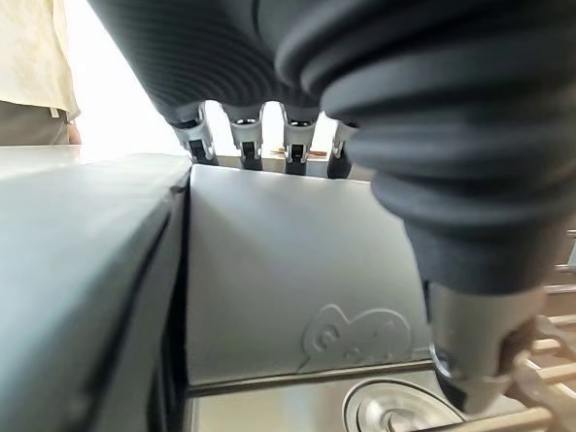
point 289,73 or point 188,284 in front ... point 289,73
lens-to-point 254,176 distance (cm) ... 12.1
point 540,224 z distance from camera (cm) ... 5.9
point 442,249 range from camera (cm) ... 6.7
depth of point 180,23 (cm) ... 6.7
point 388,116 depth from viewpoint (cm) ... 6.3
